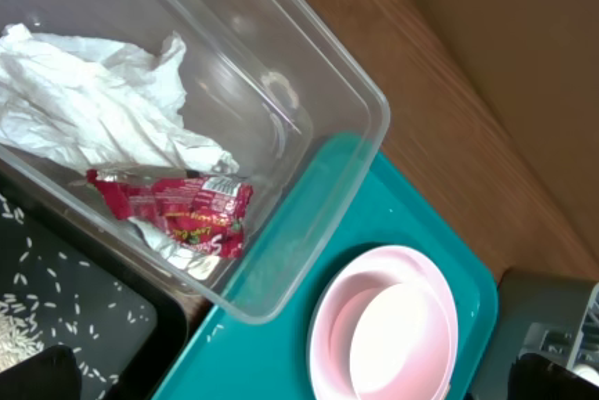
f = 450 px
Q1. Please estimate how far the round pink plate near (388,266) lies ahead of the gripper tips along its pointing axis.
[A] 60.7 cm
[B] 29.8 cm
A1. B

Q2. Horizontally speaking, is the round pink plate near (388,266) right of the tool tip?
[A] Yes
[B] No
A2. A

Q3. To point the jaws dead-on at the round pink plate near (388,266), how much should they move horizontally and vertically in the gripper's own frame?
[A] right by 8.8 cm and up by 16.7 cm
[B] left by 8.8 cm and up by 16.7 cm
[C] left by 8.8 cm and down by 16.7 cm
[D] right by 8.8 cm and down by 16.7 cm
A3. D

